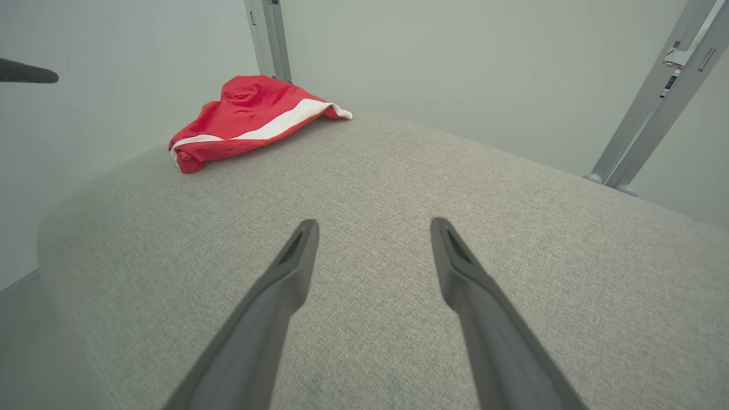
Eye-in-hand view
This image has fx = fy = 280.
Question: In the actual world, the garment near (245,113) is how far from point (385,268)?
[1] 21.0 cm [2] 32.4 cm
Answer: 2

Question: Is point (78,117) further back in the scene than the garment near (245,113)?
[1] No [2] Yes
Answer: 2

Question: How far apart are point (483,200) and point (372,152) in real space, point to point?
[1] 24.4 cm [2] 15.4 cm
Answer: 2

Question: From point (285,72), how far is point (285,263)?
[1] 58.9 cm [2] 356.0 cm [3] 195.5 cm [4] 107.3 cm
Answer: 4

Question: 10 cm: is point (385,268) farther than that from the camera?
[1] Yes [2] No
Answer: 1

